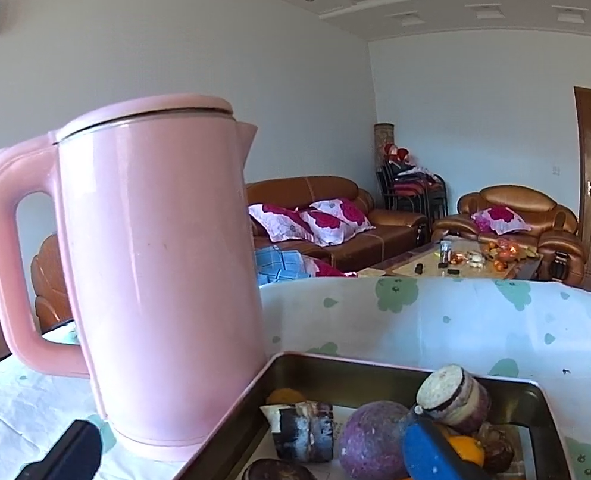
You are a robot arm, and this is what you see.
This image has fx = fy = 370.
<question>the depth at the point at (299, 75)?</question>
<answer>349.8cm</answer>
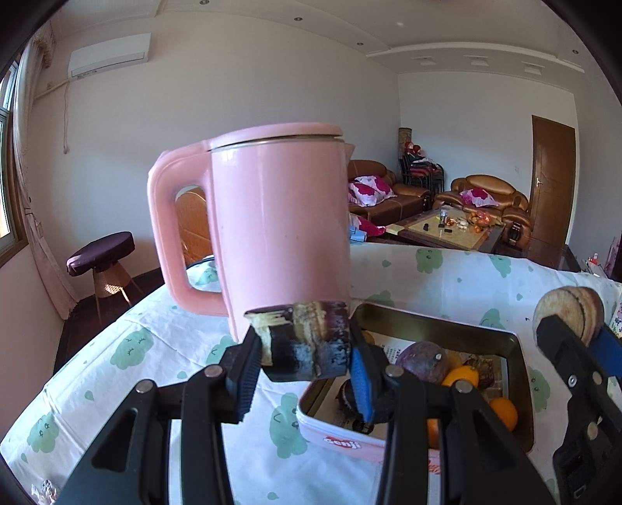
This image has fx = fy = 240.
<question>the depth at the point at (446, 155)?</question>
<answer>335.4cm</answer>
